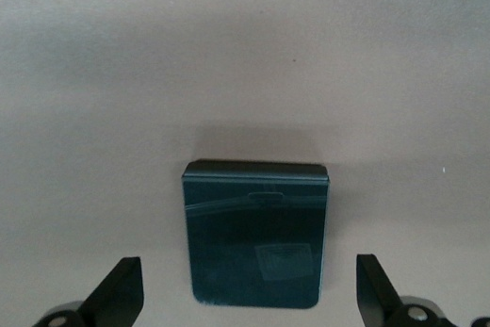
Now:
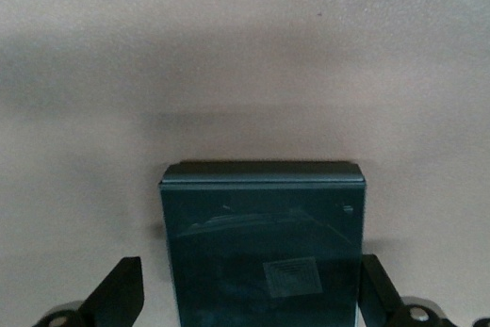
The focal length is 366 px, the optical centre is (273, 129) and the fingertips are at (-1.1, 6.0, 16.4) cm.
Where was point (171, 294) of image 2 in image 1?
[181, 259]
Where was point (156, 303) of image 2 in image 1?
[169, 267]
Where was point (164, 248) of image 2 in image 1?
[182, 224]
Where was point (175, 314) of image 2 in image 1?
[187, 271]
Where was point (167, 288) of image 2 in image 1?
[179, 255]
